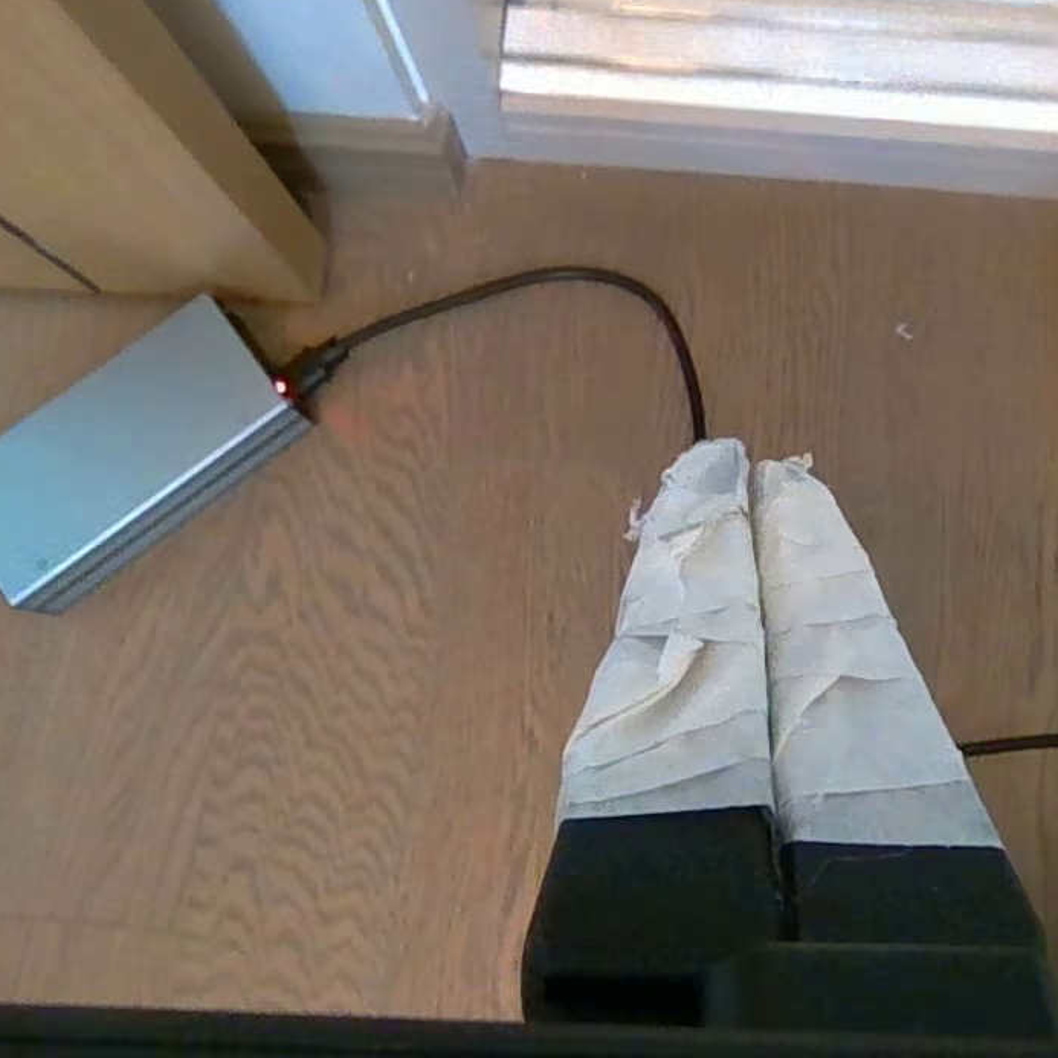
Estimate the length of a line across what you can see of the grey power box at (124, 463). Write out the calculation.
True size ≈ 11.3 cm
Edge pixels: (72, 388), (171, 529)
Size in the image = √((171 − 72)² + (529 − 388)²) = 172 px
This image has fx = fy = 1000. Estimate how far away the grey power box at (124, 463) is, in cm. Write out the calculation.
Distance from the camera = focal length × true size ÷ size in the image = 1000 × 11.3 ÷ 172 = 65.7 cm
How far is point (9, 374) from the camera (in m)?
0.722
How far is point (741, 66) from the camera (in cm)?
67.8
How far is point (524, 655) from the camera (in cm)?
67.7
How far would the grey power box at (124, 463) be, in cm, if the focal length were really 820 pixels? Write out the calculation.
Distance from the camera = focal length × true size ÷ size in the image = 820 × 11.3 ÷ 172 = 53.9 cm
